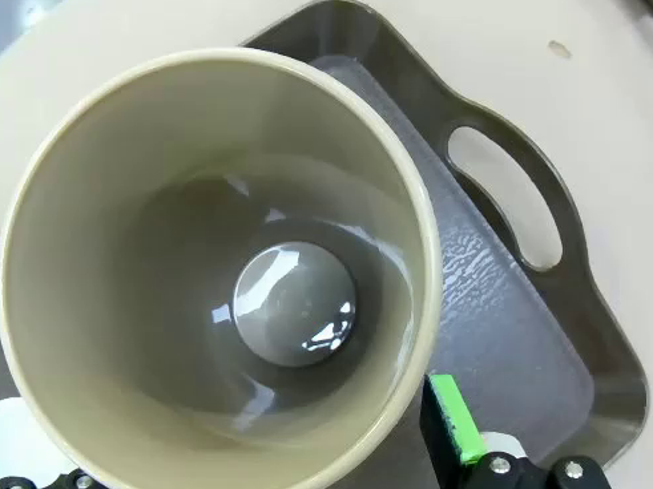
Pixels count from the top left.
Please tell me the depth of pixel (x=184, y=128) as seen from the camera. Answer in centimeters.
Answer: 11.0 cm
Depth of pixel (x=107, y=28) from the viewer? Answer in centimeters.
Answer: 28.0 cm
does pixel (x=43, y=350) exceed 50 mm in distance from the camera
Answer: yes
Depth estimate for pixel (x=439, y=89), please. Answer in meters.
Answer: 0.234 m
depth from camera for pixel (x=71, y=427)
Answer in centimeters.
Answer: 8.3 cm
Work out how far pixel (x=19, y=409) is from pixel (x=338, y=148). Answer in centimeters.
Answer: 19.7 cm
